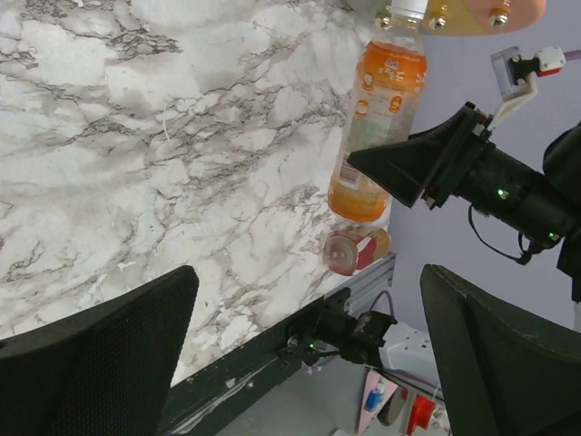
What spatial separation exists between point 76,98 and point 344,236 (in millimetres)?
447

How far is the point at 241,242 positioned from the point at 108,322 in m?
0.423

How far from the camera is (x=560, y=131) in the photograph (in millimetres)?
685

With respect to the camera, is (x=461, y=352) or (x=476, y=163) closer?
(x=461, y=352)

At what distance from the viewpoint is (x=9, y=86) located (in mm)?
289

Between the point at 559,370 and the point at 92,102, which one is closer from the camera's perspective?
the point at 559,370

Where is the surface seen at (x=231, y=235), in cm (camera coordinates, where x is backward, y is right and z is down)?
(-49.6, -7.2, 2.2)

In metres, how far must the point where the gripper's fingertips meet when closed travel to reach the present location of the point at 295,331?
0.546

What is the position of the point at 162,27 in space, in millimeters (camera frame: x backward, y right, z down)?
(-361, -112, -169)

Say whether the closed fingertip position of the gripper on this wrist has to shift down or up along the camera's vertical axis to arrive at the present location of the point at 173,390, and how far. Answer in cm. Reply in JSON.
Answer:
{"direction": "down", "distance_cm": 18.9}

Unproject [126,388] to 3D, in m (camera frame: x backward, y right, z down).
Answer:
(-0.099, -0.040, 0.042)

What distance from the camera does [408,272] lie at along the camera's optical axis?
933mm

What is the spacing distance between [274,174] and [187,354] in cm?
25.1

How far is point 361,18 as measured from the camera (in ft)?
1.952

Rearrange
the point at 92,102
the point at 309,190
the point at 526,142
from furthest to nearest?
the point at 526,142, the point at 309,190, the point at 92,102

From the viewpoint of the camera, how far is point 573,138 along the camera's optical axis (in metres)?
0.296

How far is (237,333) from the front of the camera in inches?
21.93

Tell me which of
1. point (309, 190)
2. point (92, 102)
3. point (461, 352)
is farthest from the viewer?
point (309, 190)

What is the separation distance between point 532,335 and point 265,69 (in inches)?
17.67

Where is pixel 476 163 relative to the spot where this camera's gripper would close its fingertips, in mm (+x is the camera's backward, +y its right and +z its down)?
(-191, 160, -70)

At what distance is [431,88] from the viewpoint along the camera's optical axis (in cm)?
80.6

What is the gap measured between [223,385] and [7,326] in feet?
1.013

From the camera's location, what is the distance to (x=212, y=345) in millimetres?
522

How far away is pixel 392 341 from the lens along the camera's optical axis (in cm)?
62.0

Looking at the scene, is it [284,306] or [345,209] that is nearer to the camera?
[345,209]

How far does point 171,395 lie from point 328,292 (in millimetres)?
339

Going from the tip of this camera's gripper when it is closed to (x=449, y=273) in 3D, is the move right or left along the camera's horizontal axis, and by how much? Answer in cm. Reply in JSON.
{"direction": "right", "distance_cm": 4.5}
